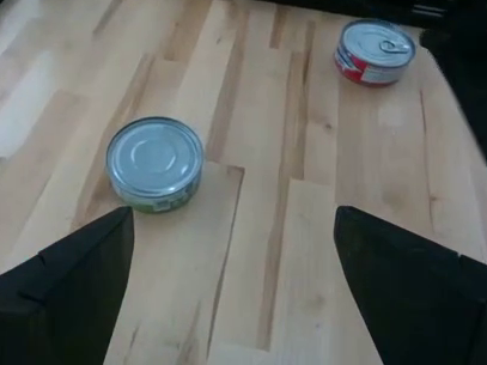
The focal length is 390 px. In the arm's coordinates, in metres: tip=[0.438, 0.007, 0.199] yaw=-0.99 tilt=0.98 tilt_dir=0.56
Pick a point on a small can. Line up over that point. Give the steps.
Small can: at (154, 156)
Spot straight below the gripper: (205, 352)
Gap right in the picture: about -0.046 m
Gap up in the picture: about 0.150 m
Picture right, in the arm's axes = (cos(yaw), sin(yaw)) = (cos(-0.99), sin(-0.99)) = (0.549, -0.836)
Picture up, in the arm's axes = (-sin(yaw), cos(yaw)) = (0.836, 0.549)
Move = gap right * picture right + gap up * picture up = -0.046 * (0.549, -0.836) + 0.150 * (0.836, 0.549) = (0.100, 0.121) m
Target = tip + move = (0.438, 0.007) + (0.100, 0.121) = (0.538, 0.128) m
Length of the move = sqrt(0.100^2 + 0.121^2) = 0.157 m
Lined up already (within 0.02 m)? 0.157 >= 0.02, so no
